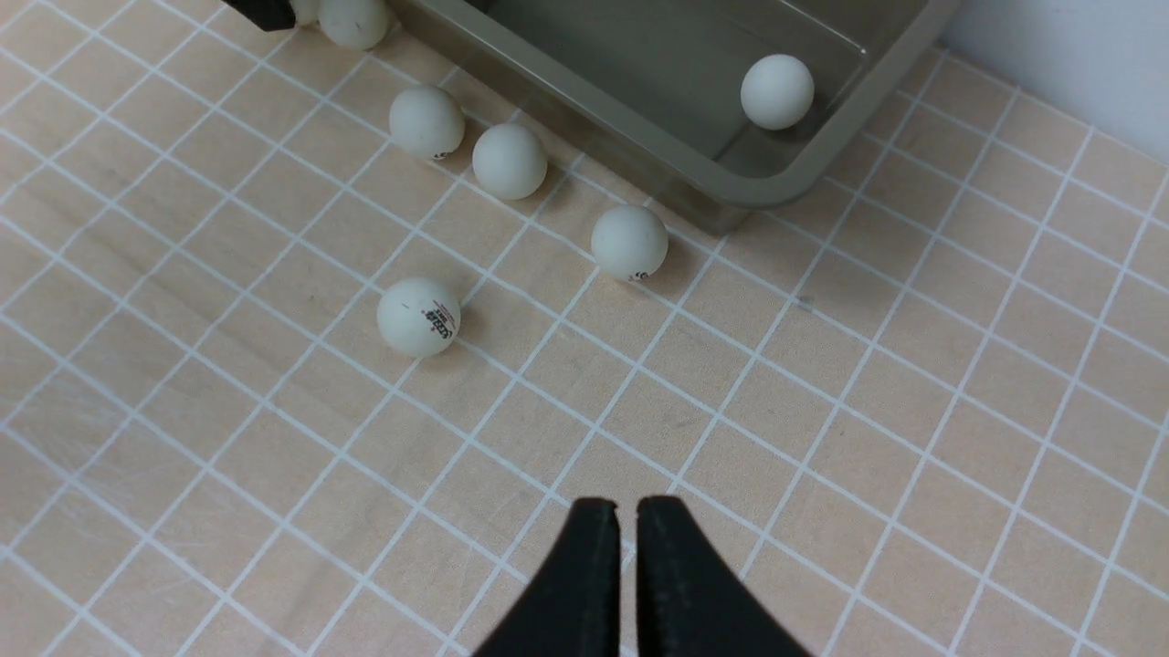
<question>The ball at (420, 316) — how wide is it in reality? In mm, please. Return JSON.</question>
<answer>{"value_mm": 39}</answer>
<question>Could you estimate how far the ball at (420, 316) is from the camera? In mm, please. Return JSON.</question>
<answer>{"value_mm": 390}</answer>
